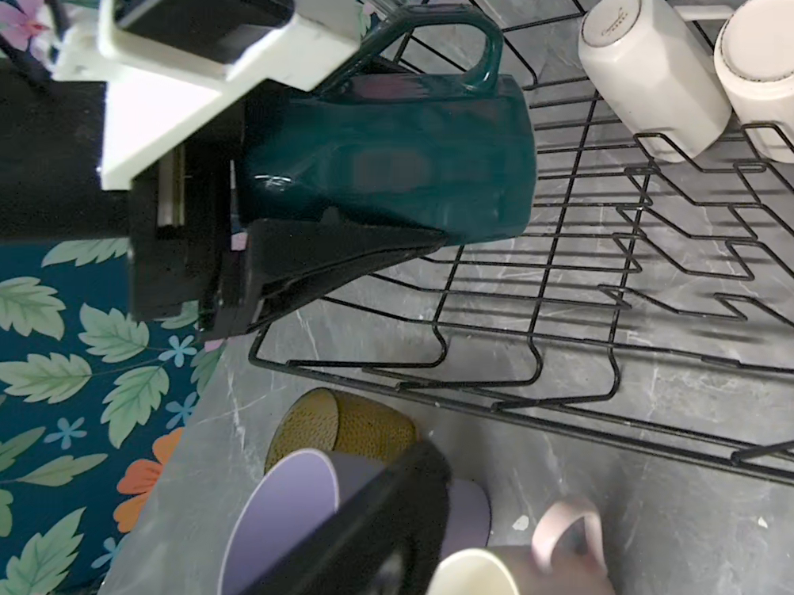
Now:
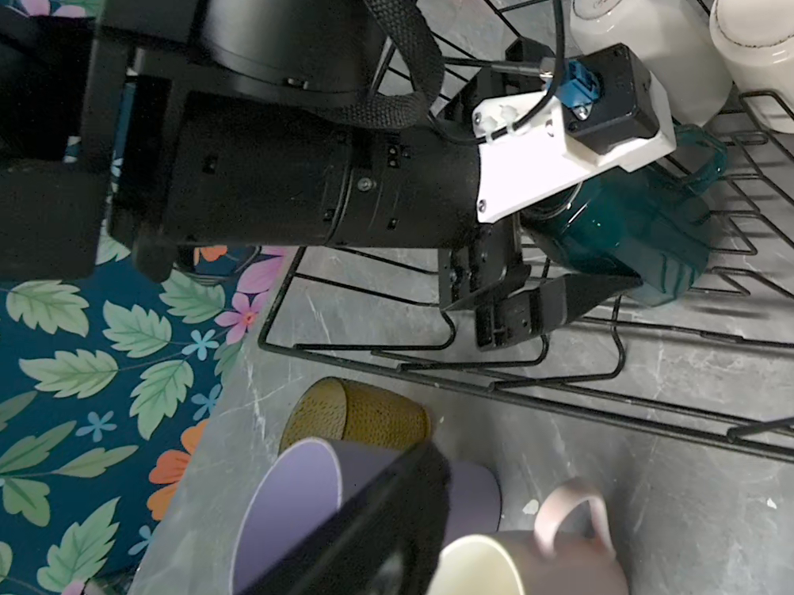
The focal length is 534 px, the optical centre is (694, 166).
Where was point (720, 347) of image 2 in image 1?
[717, 370]
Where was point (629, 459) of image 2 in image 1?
[621, 477]
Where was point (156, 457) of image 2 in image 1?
[125, 466]
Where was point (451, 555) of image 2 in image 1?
[447, 568]
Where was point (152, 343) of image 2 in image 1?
[128, 348]
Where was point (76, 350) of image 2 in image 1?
[50, 354]
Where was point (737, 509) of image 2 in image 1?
[728, 528]
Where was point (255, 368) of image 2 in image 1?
[235, 377]
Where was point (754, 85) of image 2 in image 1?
[757, 116]
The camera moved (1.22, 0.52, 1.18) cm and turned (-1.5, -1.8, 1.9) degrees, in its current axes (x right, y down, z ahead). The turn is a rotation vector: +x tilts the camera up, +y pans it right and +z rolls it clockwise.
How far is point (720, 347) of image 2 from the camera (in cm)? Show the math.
Same point in image 1: (717, 370)
Lens distortion: small, but non-square pixels can throw off triangulation
Estimated depth: about 35.8 cm
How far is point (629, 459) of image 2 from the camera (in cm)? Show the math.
Same point in image 1: (621, 477)
Lens distortion: small, but non-square pixels can throw off triangulation
Estimated depth: about 35.4 cm
